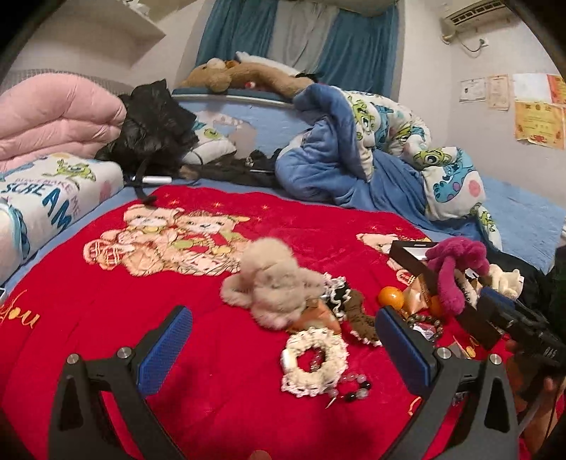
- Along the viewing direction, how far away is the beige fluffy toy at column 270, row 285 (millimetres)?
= 199
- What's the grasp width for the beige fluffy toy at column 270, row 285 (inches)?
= 3.1
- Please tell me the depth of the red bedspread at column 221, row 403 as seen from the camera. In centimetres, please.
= 12.4
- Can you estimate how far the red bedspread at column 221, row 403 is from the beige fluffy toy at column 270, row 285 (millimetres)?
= 115
